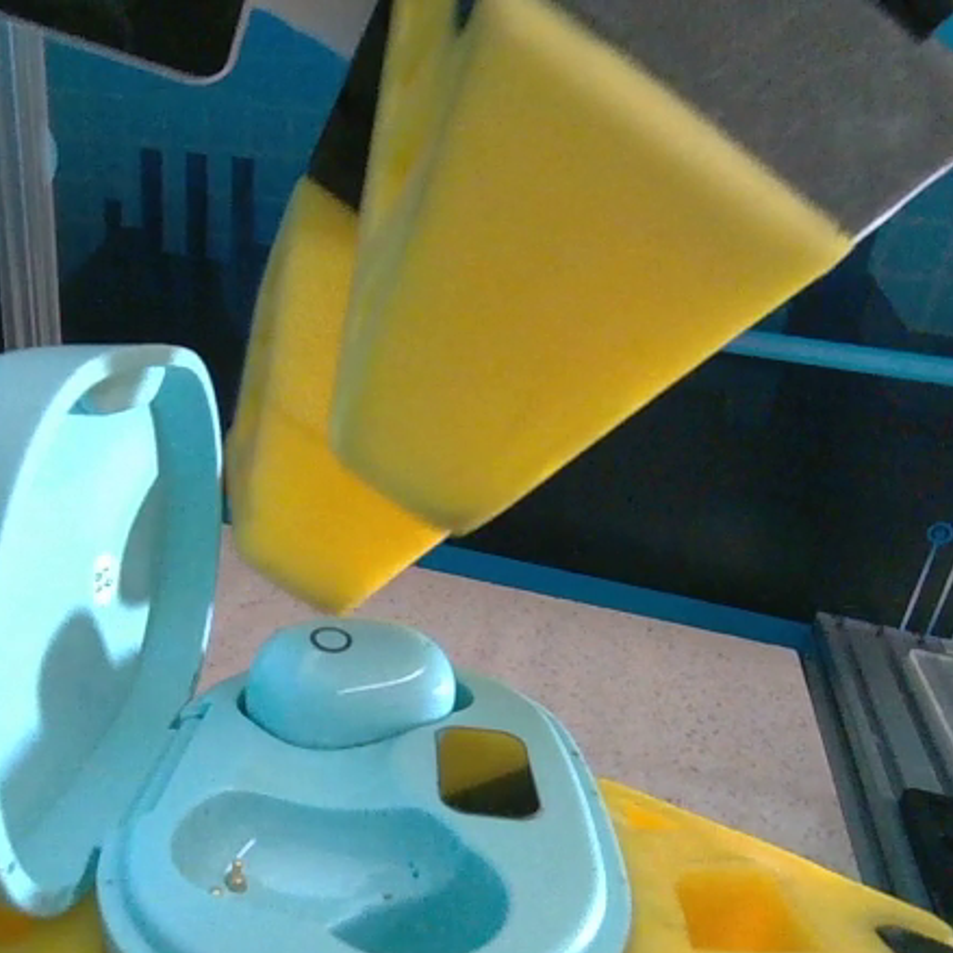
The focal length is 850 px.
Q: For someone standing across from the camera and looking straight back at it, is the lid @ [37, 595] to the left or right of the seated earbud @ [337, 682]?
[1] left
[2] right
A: [2]
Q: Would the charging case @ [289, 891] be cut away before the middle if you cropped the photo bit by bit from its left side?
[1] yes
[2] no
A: [1]
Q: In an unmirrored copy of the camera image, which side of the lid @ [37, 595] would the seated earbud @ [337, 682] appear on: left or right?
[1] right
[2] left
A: [1]
